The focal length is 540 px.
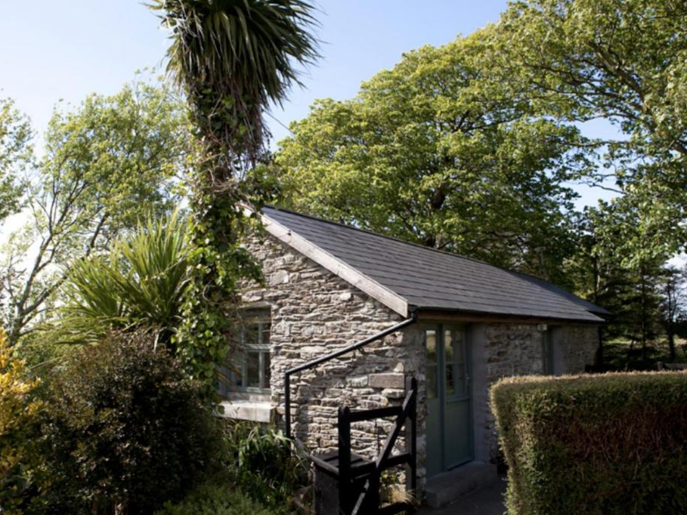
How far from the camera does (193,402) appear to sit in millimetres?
5165

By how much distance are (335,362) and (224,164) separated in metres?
3.12

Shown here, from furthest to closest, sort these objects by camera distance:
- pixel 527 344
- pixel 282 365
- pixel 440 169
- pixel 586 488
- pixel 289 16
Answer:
pixel 440 169, pixel 527 344, pixel 282 365, pixel 289 16, pixel 586 488

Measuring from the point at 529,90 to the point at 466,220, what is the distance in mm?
5281

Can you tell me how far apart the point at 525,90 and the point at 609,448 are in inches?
545

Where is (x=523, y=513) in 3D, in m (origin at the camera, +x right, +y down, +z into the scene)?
(1.60, 2.28, 4.81)

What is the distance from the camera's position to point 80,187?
20.7m

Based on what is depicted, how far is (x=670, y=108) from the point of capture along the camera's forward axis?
11811mm

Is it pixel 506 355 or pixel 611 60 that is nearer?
pixel 506 355

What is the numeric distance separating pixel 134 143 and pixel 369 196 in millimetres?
9503

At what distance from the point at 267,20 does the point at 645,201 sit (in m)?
11.2

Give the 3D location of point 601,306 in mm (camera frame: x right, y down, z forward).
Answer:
(10941, 2102, 22855)

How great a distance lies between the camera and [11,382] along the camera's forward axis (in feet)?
14.8

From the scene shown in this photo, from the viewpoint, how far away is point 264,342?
8950 millimetres

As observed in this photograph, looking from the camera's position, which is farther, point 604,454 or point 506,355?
point 506,355

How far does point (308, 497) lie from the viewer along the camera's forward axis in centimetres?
667

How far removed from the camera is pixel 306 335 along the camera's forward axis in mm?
8177

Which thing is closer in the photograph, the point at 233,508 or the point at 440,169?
the point at 233,508

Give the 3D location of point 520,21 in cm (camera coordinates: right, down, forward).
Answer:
(481, -643, 1467)

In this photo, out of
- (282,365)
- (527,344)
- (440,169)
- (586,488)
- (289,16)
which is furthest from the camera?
(440,169)

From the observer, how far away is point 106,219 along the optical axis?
21.0m

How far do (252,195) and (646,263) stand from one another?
14.3 metres

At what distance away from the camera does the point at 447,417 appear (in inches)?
333
